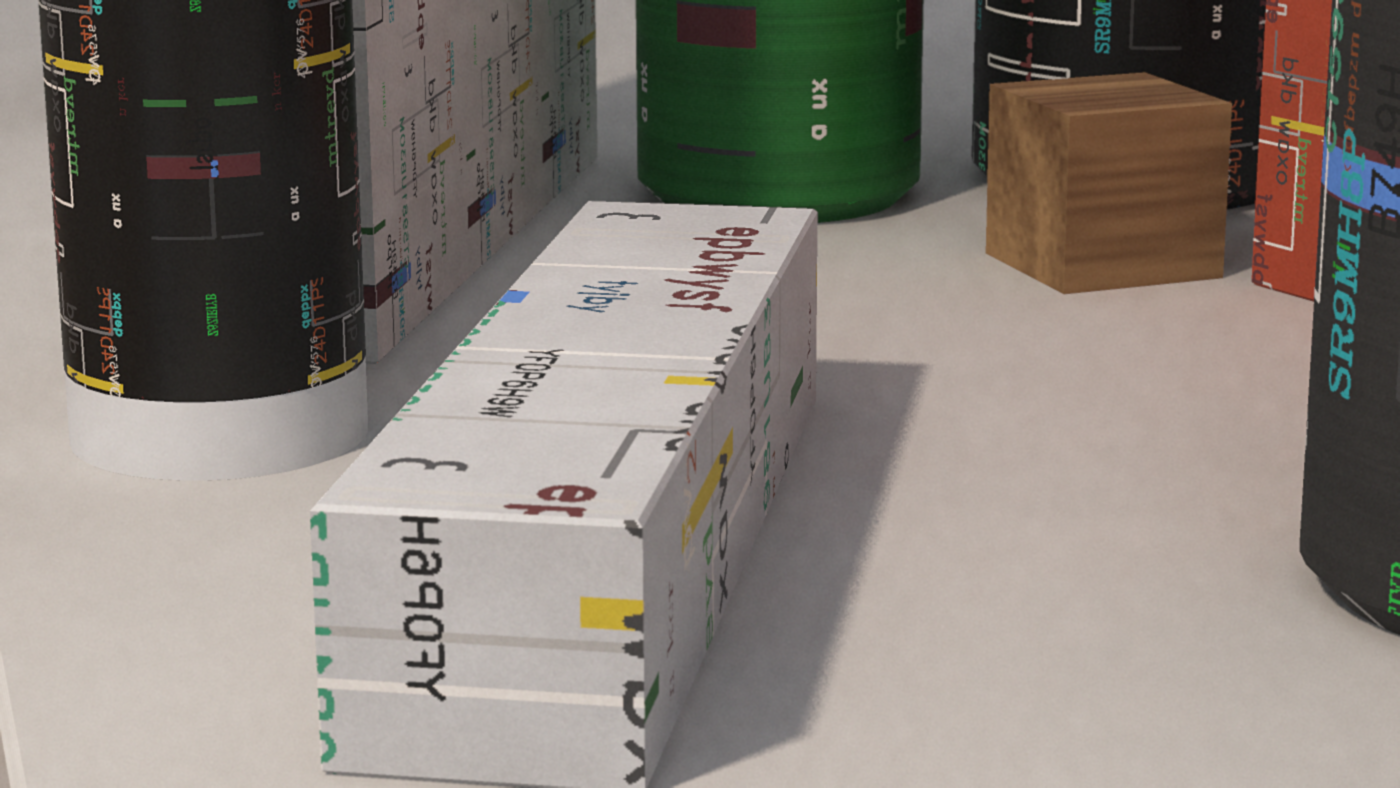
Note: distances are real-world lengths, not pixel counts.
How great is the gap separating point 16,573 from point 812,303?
16.4 cm

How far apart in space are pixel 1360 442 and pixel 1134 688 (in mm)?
54

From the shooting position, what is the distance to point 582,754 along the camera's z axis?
0.399m

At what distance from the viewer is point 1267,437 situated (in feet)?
1.820

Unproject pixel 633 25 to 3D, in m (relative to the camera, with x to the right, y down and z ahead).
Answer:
(-0.023, -0.129, 1.010)

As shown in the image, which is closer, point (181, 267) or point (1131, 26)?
point (181, 267)

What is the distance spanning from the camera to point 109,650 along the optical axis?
0.452 meters

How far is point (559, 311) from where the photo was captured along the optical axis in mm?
491

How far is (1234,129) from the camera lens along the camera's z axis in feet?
2.377

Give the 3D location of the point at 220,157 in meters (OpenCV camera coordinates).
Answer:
(-0.085, -0.042, 0.515)

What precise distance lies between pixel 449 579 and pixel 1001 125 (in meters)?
0.316

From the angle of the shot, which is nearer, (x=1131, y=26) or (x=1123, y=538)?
(x=1123, y=538)

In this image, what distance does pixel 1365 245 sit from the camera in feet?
1.447

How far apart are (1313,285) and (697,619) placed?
0.258 meters

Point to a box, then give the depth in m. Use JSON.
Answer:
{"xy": [567, 504], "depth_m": 0.395}

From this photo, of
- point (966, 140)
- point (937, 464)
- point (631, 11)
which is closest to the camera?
point (937, 464)

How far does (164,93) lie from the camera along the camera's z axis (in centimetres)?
51.1

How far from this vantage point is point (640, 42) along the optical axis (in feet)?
2.399
